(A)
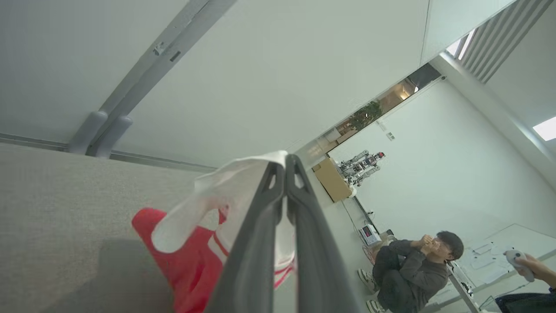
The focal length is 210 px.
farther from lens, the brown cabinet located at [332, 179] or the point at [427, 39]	brown cabinet located at [332, 179]
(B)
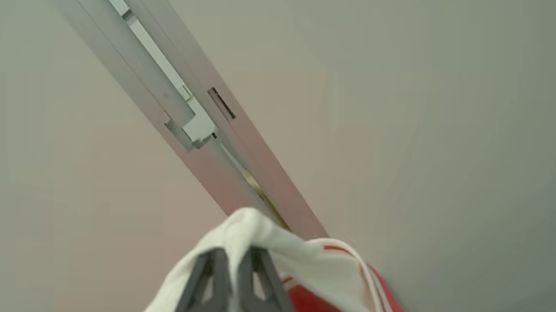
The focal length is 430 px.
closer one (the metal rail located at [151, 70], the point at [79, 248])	metal rail located at [151, 70]
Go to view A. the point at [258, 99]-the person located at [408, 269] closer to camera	point at [258, 99]
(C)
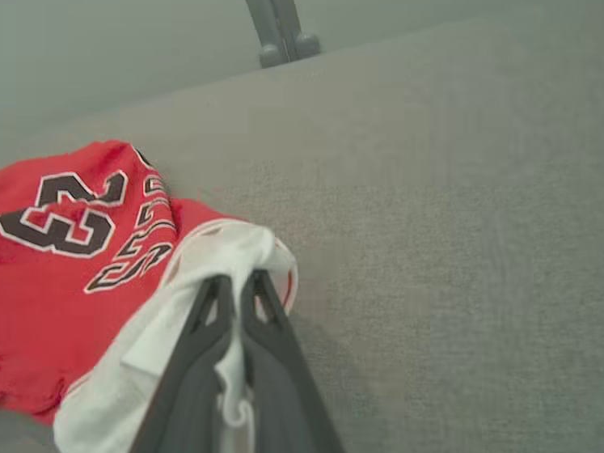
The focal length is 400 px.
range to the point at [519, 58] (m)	0.35
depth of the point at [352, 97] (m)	0.36
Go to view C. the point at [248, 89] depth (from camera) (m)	0.42
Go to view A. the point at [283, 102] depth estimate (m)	0.88
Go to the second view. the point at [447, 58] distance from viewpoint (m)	0.38
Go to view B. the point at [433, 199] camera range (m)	0.42
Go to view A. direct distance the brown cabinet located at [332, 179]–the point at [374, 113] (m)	2.26
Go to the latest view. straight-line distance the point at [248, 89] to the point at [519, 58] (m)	0.23
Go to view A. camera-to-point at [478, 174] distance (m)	3.44
